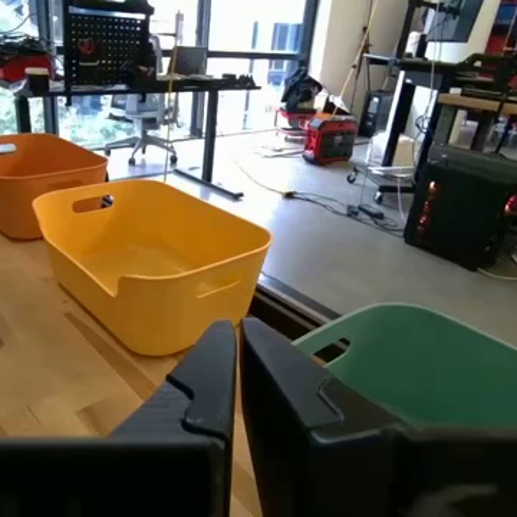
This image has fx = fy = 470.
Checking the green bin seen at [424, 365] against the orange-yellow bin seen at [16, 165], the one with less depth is the green bin.
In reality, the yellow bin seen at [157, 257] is 21.1 centimetres wide.
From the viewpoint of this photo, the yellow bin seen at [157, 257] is 49.7 centimetres away.
